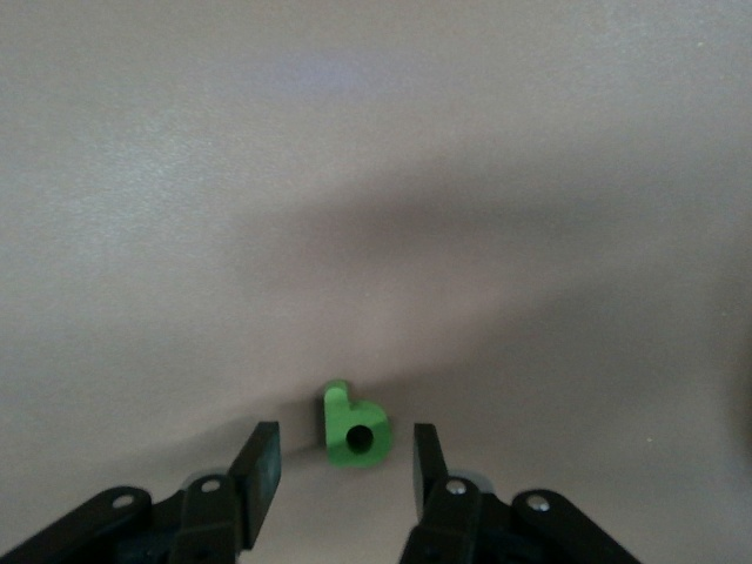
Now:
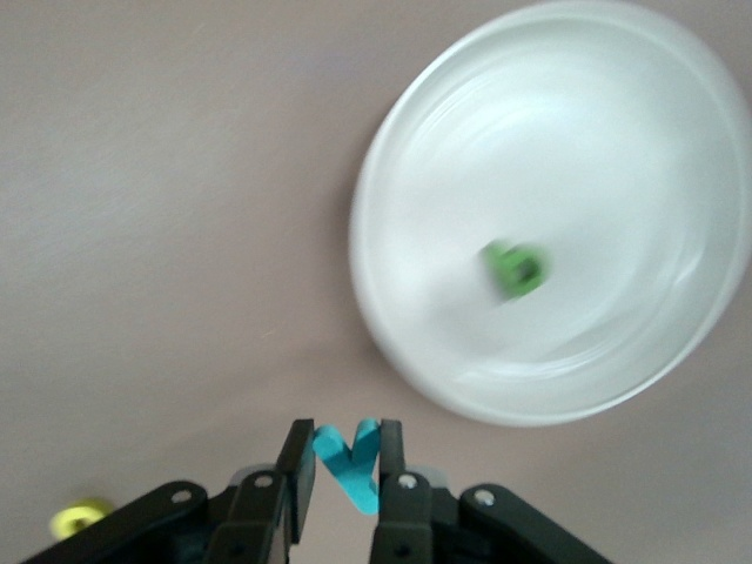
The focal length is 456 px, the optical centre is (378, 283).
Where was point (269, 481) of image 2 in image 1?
on the gripper
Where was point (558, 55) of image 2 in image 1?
out of view
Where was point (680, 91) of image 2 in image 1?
out of view
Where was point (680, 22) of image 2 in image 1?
out of view
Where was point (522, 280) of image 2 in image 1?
out of view
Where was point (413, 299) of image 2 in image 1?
out of view
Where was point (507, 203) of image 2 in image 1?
out of view
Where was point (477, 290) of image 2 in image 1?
out of view
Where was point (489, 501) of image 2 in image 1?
on the gripper
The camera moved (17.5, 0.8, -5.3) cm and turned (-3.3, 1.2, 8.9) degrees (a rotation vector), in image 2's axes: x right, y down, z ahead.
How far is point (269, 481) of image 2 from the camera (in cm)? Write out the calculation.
Same point in image 1: it moves with the camera, so can't triangulate
Estimated depth ≈ 11.8 cm
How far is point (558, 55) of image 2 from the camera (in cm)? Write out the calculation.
Same point in image 1: out of view, so can't triangulate
Estimated depth ≈ 21.1 cm
